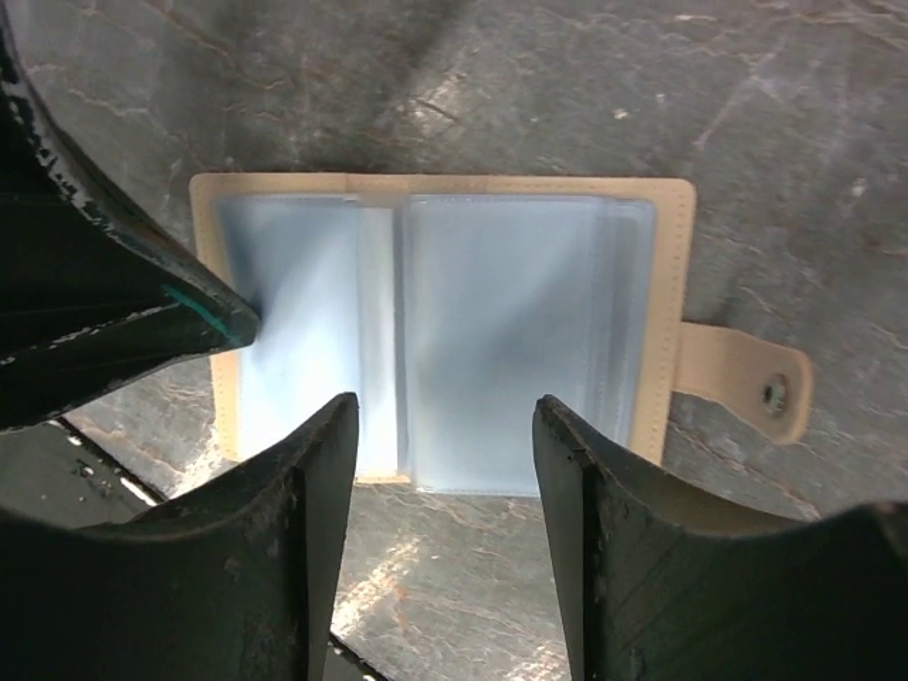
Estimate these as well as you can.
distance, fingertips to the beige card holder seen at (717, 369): 3.3 in
